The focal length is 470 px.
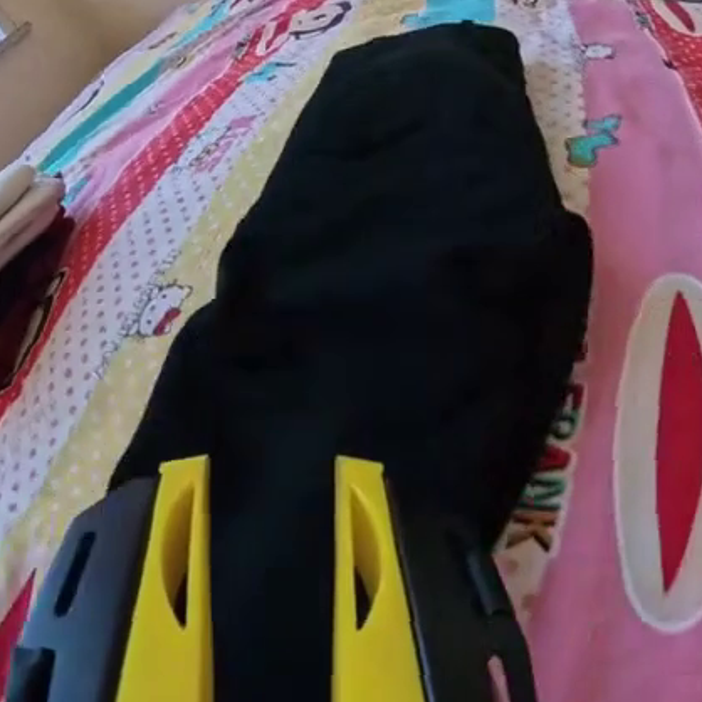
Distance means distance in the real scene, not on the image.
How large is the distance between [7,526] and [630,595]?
417 millimetres

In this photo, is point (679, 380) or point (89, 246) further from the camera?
point (89, 246)

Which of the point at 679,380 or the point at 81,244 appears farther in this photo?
the point at 81,244

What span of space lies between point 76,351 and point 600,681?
1.504ft

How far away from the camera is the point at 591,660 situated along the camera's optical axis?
0.549 feet

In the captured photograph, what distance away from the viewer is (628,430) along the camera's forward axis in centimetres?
23.5

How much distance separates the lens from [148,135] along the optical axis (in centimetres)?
67.9

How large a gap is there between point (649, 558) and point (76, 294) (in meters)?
0.532

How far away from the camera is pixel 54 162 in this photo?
77.7cm

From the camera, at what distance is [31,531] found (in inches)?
10.86

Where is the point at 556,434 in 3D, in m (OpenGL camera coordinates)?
(0.113, -0.040, -0.247)

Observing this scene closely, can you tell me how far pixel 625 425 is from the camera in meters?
0.237

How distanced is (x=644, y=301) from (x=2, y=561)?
487 mm

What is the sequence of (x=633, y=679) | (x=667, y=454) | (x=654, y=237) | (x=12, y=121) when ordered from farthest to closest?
(x=12, y=121) > (x=654, y=237) > (x=667, y=454) > (x=633, y=679)

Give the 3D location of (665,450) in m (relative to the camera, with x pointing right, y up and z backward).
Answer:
(0.169, -0.041, -0.222)

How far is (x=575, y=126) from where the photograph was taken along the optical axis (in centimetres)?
41.2

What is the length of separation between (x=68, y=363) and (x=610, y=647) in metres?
0.455

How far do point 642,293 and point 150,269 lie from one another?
404mm

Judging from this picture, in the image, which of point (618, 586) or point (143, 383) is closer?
point (618, 586)

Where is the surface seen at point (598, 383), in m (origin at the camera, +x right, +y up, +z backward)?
(0.143, -0.012, -0.258)

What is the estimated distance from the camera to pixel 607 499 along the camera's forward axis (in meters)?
0.216

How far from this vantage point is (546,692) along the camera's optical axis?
0.533ft

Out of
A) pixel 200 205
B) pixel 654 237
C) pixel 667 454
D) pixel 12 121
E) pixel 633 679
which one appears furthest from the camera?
pixel 12 121
